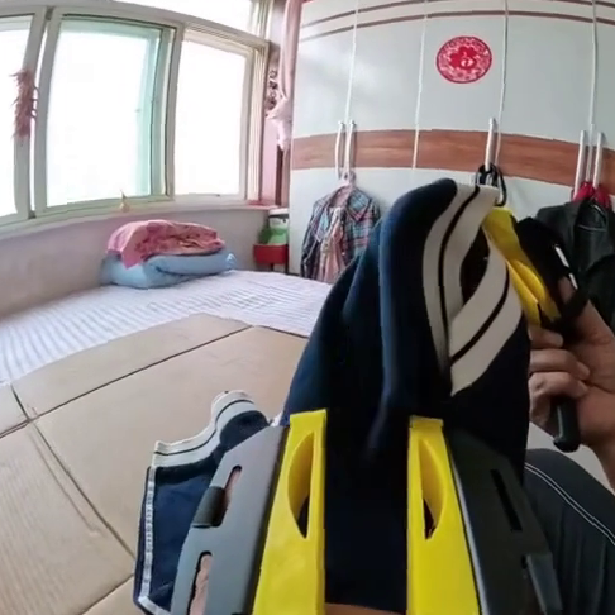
measured depth of the surface at x=161, y=247 ... 2.07 m.
measured depth of the surface at x=268, y=141 ... 3.33 m.
measured depth of the surface at x=220, y=161 ... 3.31 m.
measured depth of the surface at x=217, y=244 ... 2.36 m.
